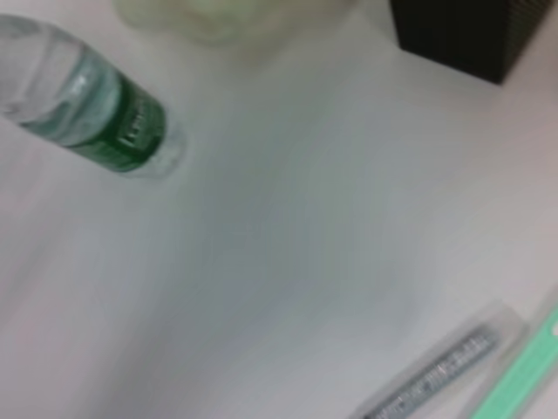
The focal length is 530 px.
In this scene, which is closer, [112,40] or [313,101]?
[313,101]

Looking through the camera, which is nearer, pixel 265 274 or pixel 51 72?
pixel 51 72

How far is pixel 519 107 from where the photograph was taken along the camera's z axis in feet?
1.033

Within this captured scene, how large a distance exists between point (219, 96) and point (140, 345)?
7.28 inches

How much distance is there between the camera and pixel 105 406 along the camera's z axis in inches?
14.11

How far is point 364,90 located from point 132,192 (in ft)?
0.607

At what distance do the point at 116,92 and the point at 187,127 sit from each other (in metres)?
0.084

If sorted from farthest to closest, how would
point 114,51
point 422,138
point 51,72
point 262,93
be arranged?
point 114,51, point 262,93, point 422,138, point 51,72

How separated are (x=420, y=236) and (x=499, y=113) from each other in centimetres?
8.7

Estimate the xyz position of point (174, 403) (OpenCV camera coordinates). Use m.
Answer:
(-0.071, 0.124, 0.342)

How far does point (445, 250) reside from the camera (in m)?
0.308

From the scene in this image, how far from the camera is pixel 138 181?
0.396m

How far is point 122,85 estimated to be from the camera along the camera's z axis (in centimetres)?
32.1

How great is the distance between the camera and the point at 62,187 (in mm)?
419

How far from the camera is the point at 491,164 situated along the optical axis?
0.312 meters

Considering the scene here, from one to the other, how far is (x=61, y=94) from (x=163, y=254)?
131 millimetres

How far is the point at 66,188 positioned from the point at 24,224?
45 millimetres

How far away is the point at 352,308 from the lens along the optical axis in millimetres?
318

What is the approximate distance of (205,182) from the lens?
376mm

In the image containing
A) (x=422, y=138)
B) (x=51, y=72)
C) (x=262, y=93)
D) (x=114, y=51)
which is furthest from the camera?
(x=114, y=51)

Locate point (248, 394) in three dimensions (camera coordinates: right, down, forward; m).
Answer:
(-0.022, 0.113, 0.327)

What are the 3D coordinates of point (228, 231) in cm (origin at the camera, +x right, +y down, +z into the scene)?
(-3.8, 1.4, 36.0)

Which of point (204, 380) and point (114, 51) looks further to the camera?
point (114, 51)
